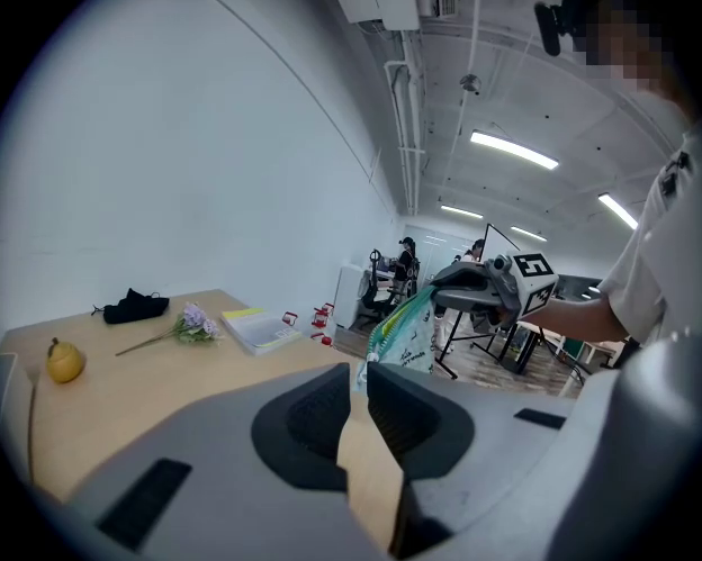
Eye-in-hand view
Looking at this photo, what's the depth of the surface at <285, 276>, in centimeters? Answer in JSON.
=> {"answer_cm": 128}
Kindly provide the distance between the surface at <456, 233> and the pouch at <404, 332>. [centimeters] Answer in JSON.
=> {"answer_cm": 522}
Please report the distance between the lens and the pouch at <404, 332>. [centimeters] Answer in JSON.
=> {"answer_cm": 22}
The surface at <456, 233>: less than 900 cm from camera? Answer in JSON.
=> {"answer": true}
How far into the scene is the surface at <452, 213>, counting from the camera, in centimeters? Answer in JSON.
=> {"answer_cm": 422}
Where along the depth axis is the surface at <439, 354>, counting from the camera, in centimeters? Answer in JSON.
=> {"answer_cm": 205}
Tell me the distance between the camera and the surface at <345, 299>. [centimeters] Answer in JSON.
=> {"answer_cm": 230}
